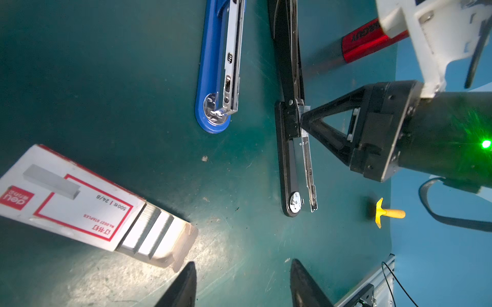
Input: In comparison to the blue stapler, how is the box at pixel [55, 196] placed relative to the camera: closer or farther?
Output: closer
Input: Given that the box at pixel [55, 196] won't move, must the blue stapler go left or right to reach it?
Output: left
